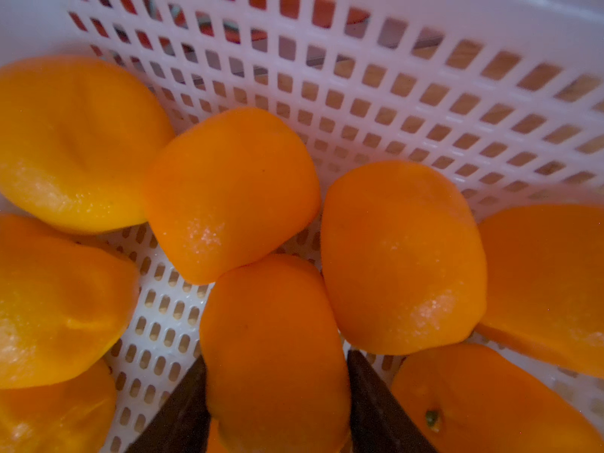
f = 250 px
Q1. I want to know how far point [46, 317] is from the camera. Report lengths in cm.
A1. 8.7cm

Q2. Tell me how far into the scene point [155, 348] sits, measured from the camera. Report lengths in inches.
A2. 5.7in

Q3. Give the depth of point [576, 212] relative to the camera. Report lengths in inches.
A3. 3.8in

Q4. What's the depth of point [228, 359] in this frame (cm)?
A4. 7.6cm

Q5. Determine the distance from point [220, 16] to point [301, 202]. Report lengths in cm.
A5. 6.3cm

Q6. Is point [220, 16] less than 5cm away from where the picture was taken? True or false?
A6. false

